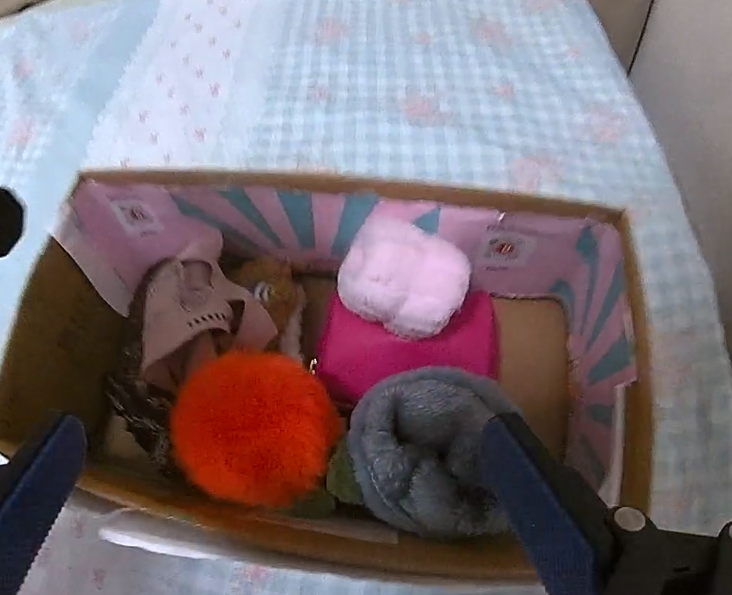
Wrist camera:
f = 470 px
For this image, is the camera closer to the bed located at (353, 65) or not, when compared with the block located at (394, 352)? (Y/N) N.
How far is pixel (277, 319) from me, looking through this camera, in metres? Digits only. 0.250
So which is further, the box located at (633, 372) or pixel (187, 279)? pixel (187, 279)
